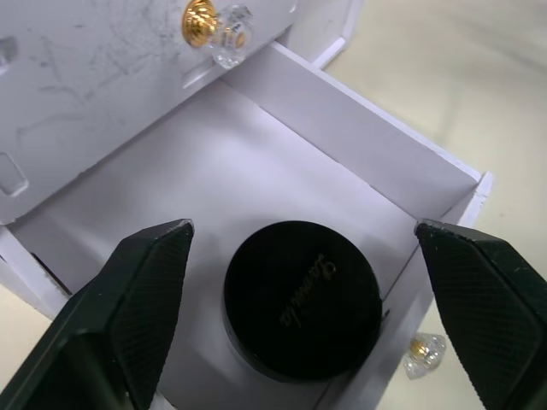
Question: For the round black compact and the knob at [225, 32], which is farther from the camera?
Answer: The knob.

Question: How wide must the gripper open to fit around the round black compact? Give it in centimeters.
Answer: 4.1cm.

